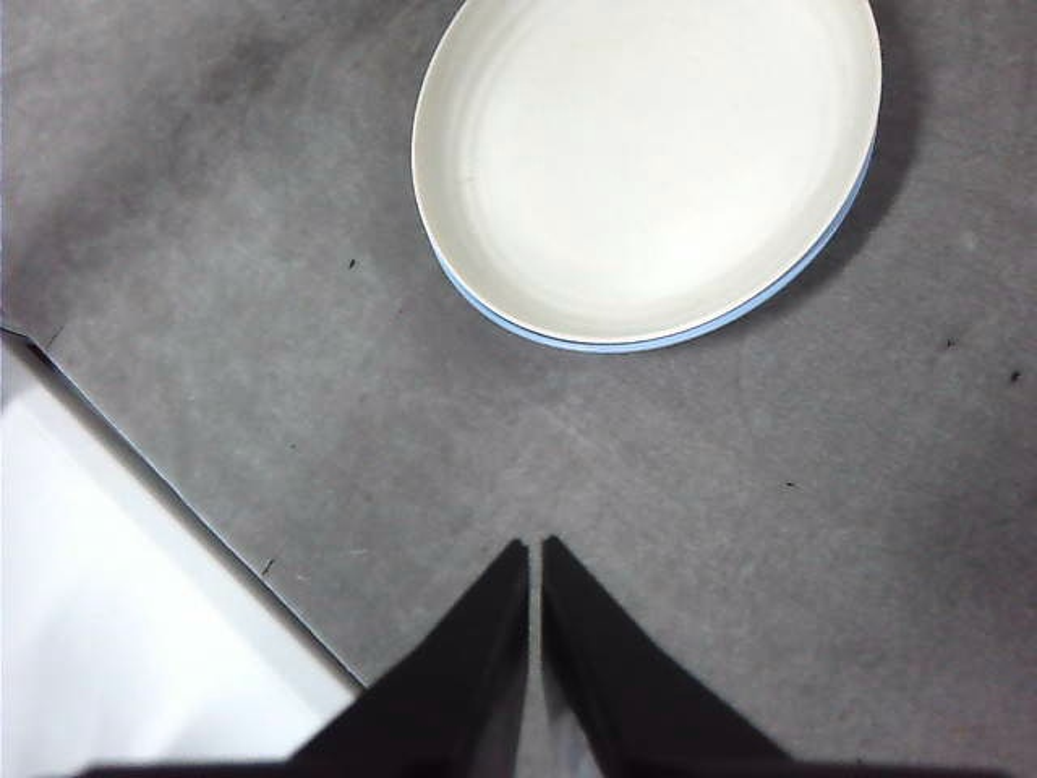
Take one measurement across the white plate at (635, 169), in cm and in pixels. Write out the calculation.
Physical span ≈ 19.9 cm
Edges: (413, 175), (861, 175)
Span in the image = 861 - 413 = 448 px
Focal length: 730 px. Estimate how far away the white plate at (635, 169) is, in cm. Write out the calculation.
Depth = focal length × physical span / span in the image = 730 × 19.9 / 448 = 32.4 cm
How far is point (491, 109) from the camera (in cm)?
37.4
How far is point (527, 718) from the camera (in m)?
0.297
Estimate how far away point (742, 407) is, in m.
0.297
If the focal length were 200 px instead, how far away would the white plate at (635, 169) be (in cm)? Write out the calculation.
Depth = focal length × physical span / span in the image = 200 × 19.9 / 448 = 8.9 cm
